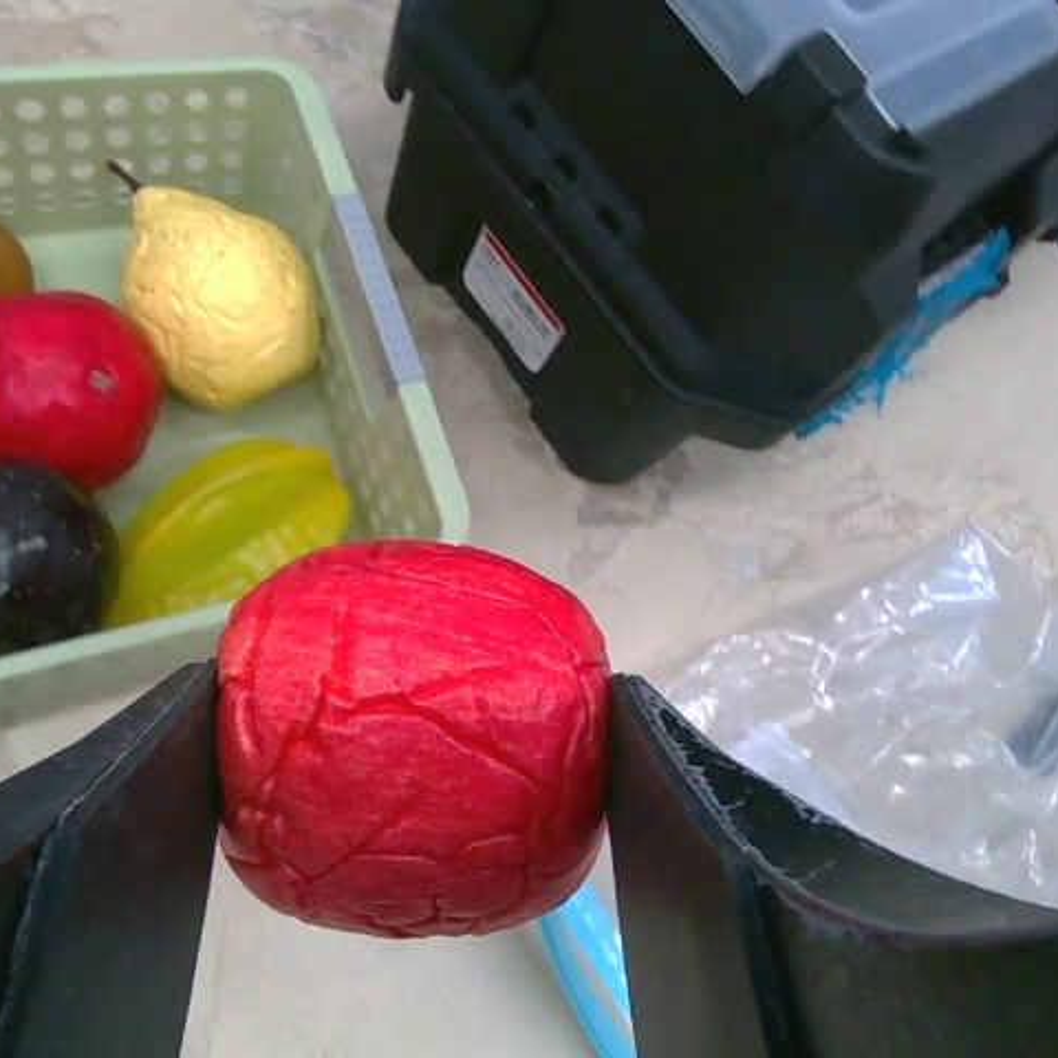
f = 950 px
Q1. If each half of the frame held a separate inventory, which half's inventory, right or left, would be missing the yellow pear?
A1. right

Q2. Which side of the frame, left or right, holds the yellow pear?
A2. left

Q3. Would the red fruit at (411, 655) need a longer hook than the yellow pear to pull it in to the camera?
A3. no

